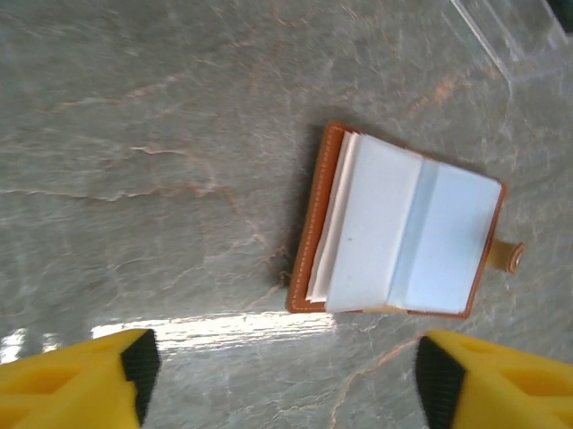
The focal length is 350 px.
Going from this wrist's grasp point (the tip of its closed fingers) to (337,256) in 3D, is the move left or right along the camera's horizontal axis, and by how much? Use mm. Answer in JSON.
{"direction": "right", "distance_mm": 27}

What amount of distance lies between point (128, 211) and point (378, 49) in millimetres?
161

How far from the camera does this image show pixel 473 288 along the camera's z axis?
25.4cm

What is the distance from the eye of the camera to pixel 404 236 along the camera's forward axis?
21.5 centimetres

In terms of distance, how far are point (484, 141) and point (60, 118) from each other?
253mm

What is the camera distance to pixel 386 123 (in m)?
0.210

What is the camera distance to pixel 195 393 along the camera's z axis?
0.196 m

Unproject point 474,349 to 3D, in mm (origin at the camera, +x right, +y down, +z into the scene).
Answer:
(43, 30, 77)

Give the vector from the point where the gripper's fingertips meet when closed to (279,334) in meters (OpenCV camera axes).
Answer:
(-0.003, 0.036, 0.116)

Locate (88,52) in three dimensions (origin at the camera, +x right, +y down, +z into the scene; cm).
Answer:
(-8.2, -6.9, 14.8)

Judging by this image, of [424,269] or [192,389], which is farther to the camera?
[424,269]

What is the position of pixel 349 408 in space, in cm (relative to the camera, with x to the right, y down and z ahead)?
(4.7, 13.4, 24.1)

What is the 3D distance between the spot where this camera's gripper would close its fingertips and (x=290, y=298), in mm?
96

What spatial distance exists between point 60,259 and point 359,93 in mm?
175

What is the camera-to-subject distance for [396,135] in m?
0.214

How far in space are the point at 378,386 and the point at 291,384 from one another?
7.0cm

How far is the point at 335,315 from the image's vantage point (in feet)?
0.727

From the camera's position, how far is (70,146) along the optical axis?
0.499ft

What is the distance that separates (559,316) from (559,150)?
0.153 m

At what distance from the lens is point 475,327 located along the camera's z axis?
0.904ft

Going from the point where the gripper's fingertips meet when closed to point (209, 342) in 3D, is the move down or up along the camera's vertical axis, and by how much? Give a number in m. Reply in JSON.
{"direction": "down", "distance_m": 0.036}

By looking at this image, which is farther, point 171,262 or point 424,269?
point 424,269

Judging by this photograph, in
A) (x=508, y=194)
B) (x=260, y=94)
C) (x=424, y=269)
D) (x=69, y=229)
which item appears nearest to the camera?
(x=69, y=229)

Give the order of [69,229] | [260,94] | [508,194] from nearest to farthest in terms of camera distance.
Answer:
[69,229] → [260,94] → [508,194]

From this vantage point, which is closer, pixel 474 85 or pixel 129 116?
pixel 129 116

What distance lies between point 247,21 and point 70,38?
78 mm

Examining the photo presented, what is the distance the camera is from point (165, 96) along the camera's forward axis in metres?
0.162
